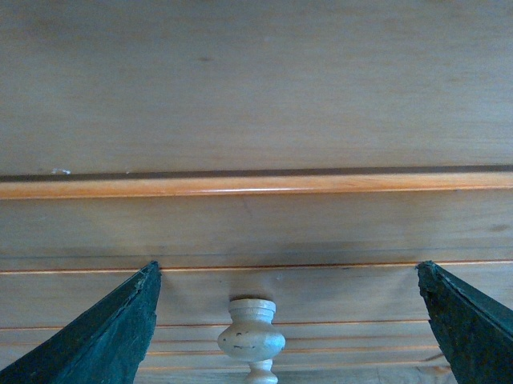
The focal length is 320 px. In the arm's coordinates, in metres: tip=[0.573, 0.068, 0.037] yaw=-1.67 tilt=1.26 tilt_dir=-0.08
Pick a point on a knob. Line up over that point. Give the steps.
Knob: pixel (251, 337)
Going straight down, the gripper lands at: (282, 267)
Gap right in the picture ≈ -0.012 m
Gap up in the picture ≈ -0.013 m
Picture right, in the arm's axes = (cos(yaw), sin(yaw)) = (cos(-1.67), sin(-1.67)) = (-0.099, -0.995)
Picture up, in the arm's axes = (-sin(yaw), cos(yaw)) = (0.995, -0.099)
Move = gap right × picture right + gap up × picture up = -0.012 × (-0.099, -0.995) + (-0.013) × (0.995, -0.099) = (-0.012, 0.013) m
New position = tip + move = (0.573, 0.068) + (-0.012, 0.013) = (0.561, 0.081) m
Length of the move = √((-0.012)² + 0.013²) = 0.018 m
Already lined up (within 0.02 m)? 0.018 < 0.02, so yes
